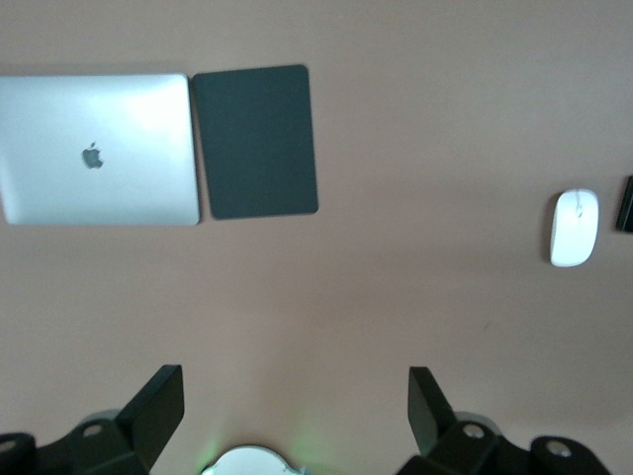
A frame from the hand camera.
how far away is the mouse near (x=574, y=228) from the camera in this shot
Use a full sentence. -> Measured from the camera, the mouse near (x=574, y=228) is 54.3cm away.
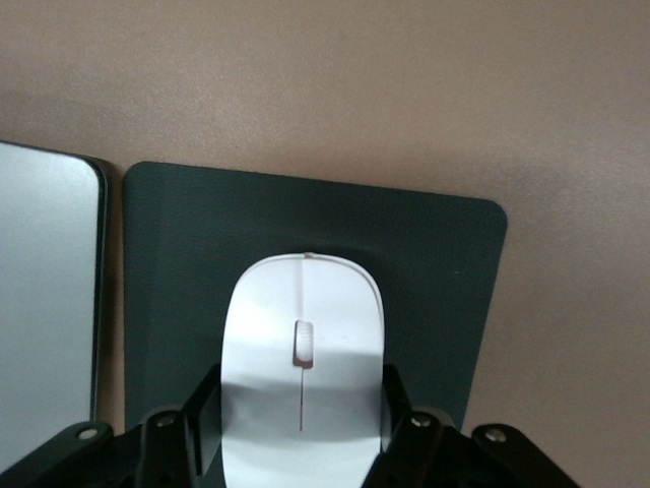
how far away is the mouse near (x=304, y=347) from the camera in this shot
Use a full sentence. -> Measured from the camera, the mouse near (x=304, y=347) is 13.1cm away.
